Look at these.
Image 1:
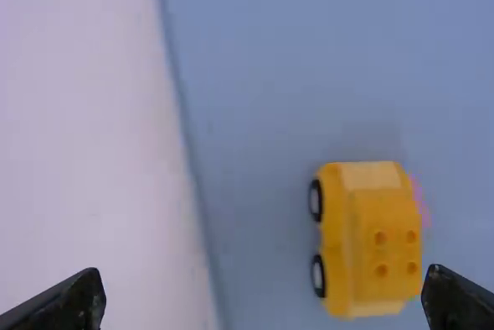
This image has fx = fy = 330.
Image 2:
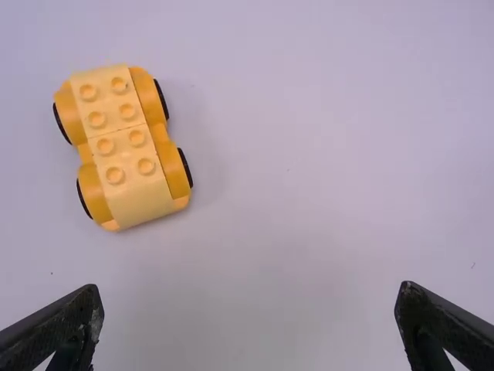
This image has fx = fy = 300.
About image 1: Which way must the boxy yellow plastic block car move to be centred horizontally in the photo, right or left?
left
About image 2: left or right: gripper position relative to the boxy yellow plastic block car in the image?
right
